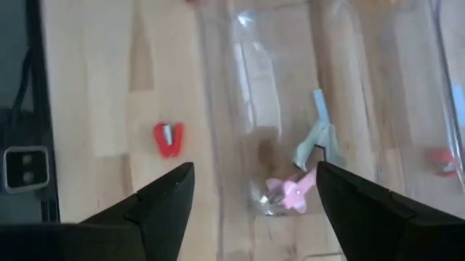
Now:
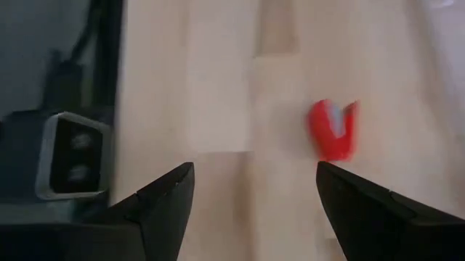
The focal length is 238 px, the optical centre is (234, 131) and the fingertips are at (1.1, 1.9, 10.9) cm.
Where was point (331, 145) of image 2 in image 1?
[166, 149]
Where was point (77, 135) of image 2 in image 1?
[23, 156]
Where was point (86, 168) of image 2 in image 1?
[33, 173]
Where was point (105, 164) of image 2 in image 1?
[47, 168]
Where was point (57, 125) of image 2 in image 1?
[6, 157]
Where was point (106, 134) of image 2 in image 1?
[45, 151]
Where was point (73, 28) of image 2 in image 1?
[13, 83]
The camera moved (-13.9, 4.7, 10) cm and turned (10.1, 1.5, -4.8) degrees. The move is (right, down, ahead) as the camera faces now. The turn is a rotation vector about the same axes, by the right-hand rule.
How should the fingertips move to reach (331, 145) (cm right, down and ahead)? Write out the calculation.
Match in image 1: (166, 149)
Lens distortion: small
Corrected for the turn = (166, 149) rotated by (-10.1, -1.5, 4.8) degrees = (154, 186)
Disparity in x = 154 - 331 = -177 px
Pixels from centre = 154 - 234 = -80 px
Depth = (focal length · move right - pixels from centre · move ahead) / disparity = (238 · (-13.9) - (-80) · 10) / (-177) = (-3308.2 - (-800)) / (-177) = -2508.2 / (-177) = 14.2 cm
Right of the camera = (x - centre x) · depth / focal length = (331 - 234) · 14.2 / 238 = 5.8 cm
Down from the camera = (y - centre y) · depth / focal length = (145 - 131) · 14.2 / 238 = 0.8 cm
From the fingertips = (right, down, depth) - fingertips = (5.8, 0.8, 14.2) - (1.1, 1.9, 10.9) = (4.7, -1.1, 3.3) cm
Would closing now pinch that exact spot? no
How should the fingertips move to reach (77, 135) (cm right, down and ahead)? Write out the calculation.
Match in image 1: (23, 156)
Lens distortion: small
Corrected for the turn = (23, 156) rotated by (-10.1, -1.5, 4.8) degrees = (2, 181)
Disparity in x = 2 - 77 = -75 px
Pixels from centre = 2 - 234 = -232 px
Depth = (focal length · move right - pixels from centre · move ahead) / disparity = (238 · (-13.9) - (-232) · 10) / (-75) = (-3308.2 - (-2320)) / (-75) = -988.2 / (-75) = 13.2 cm
Right of the camera = (x - centre x) · depth / focal length = (77 - 234) · 13.2 / 238 = -8.7 cm
Down from the camera = (y - centre y) · depth / focal length = (135 - 131) · 13.2 / 238 = 0.2 cm
From the fingertips = (right, down, depth) - fingertips = (-8.7, 0.2, 13.2) - (1.1, 1.9, 10.9) = (-9.8, -1.7, 2.3) cm
Would closing now pinch that exact spot? no
